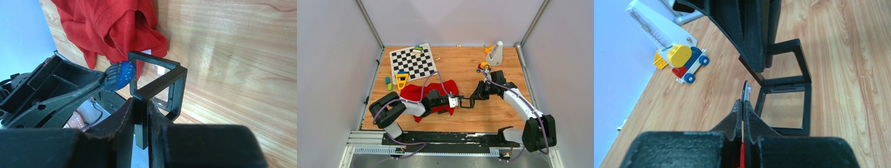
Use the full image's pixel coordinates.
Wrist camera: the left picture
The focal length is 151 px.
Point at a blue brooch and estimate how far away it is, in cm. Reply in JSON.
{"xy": [118, 75], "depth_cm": 15.6}
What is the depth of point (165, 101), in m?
0.190
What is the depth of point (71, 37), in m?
0.380
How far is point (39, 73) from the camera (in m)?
0.185
